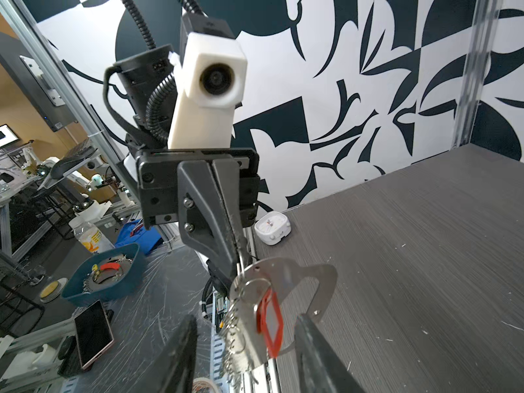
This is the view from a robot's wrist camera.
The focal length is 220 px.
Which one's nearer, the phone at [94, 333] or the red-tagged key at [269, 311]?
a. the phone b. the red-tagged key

b.

